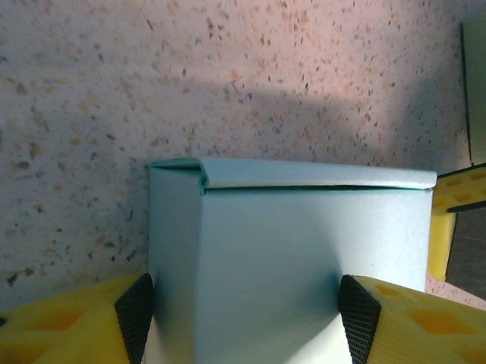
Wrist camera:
Figure out if the end effector must move up or down in its own image frame to point at the box located at 255,240.
up
Estimate the camera's range to the box located at 255,240. [centimetres] Round it. Leave out the unit.
7
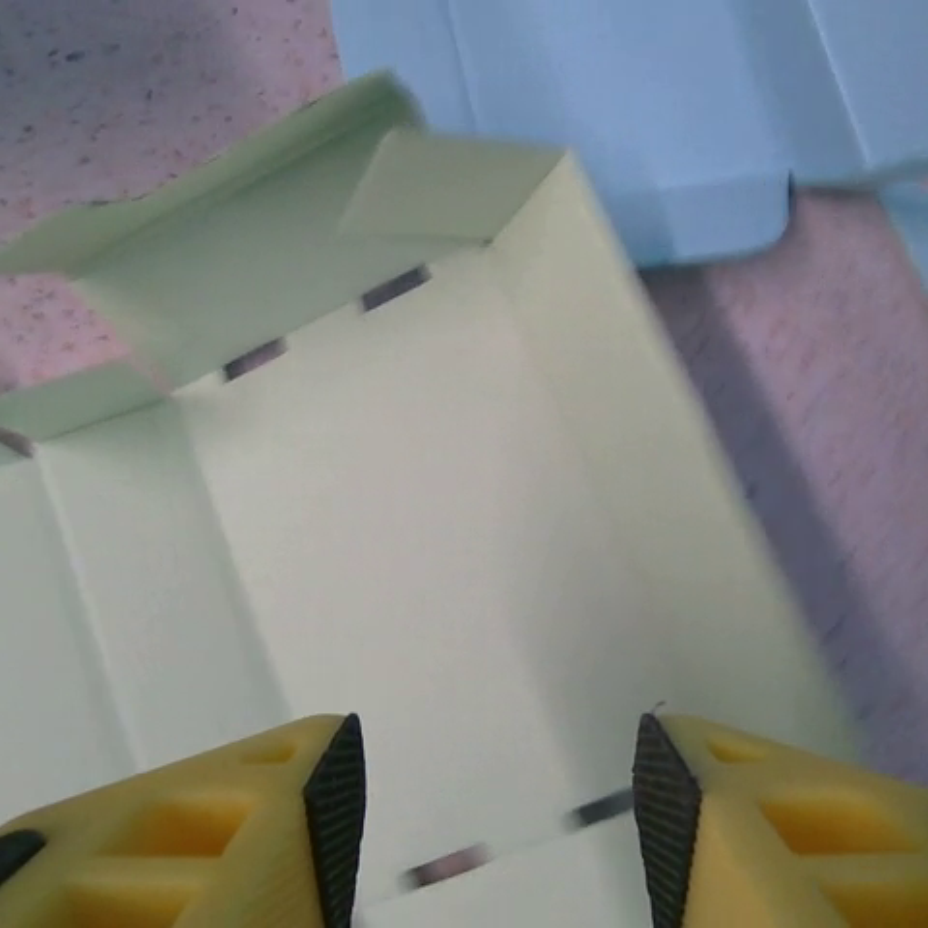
Estimate the camera's range to the paper box located at 459,522. [centimetres] Round it. Leave out the unit.
22
